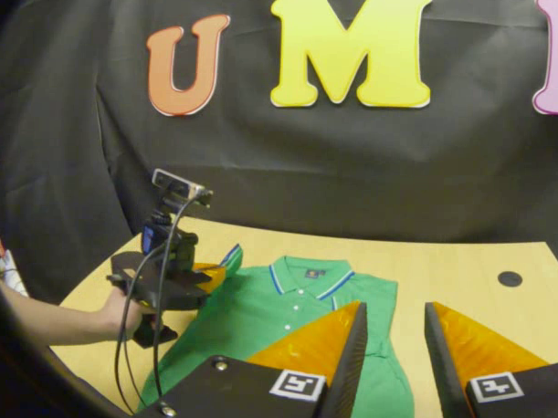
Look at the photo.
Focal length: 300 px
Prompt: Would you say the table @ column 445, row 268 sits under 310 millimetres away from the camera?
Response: no

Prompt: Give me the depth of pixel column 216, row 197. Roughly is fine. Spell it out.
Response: eight hundred nineteen millimetres

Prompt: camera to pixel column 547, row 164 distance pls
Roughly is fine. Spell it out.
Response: four hundred three millimetres

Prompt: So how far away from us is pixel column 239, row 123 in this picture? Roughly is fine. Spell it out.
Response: six hundred eighty-two millimetres

